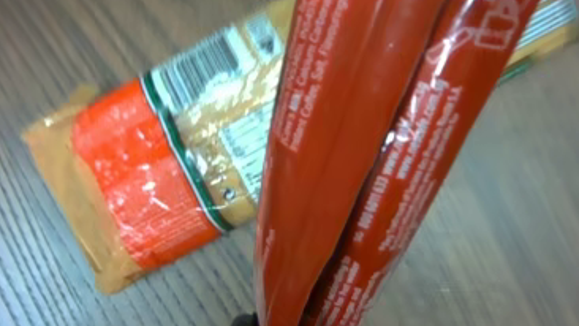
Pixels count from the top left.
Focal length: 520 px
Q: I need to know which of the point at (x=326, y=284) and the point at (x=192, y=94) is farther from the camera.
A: The point at (x=192, y=94)
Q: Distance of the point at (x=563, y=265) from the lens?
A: 24.0 cm
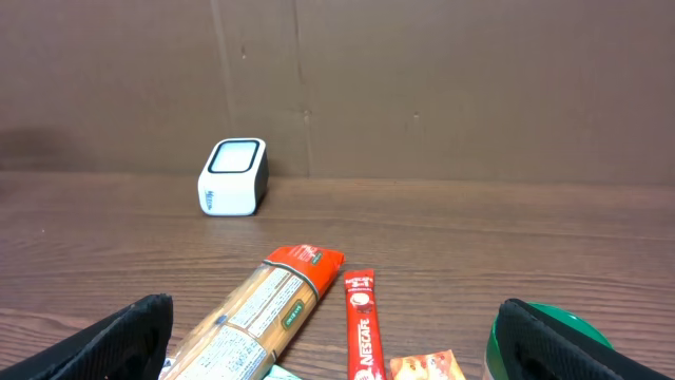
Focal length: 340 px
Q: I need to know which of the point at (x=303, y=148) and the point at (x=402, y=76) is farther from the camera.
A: The point at (x=303, y=148)
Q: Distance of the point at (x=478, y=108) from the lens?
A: 55.1 cm
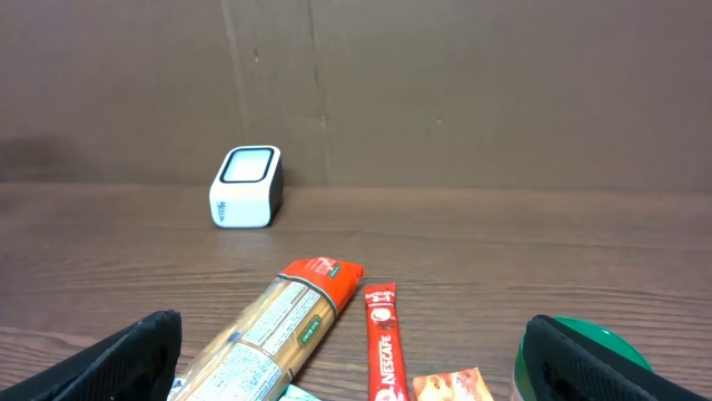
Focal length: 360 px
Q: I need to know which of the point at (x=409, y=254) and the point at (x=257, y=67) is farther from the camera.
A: The point at (x=257, y=67)
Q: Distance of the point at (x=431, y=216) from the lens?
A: 52.9 cm
